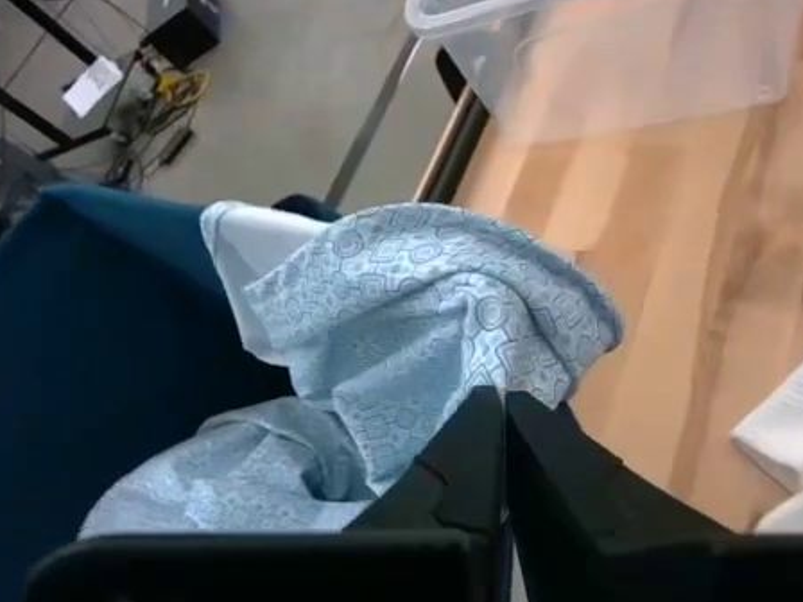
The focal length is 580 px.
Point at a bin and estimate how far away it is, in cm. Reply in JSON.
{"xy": [588, 58], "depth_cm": 39.1}
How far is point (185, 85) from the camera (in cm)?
282.1
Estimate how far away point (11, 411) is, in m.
0.279
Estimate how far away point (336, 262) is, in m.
0.147
